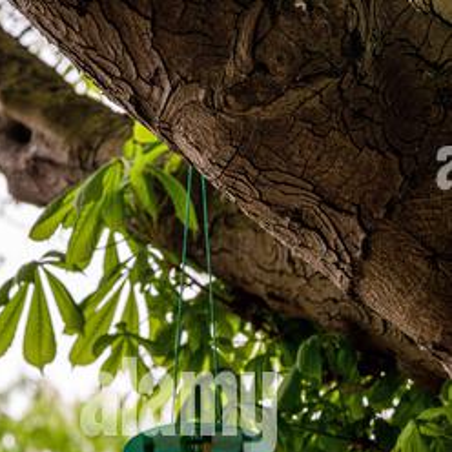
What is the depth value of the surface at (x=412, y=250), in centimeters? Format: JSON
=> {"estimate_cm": 186.8}
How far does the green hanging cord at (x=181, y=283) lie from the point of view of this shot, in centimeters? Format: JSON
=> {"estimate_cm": 229.7}
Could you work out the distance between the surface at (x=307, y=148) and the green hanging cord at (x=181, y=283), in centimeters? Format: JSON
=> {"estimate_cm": 49.9}
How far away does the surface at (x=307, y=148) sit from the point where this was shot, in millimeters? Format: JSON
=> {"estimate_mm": 1816}
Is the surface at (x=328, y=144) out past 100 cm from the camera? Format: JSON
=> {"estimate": true}
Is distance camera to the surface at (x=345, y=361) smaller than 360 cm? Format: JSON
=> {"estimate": true}
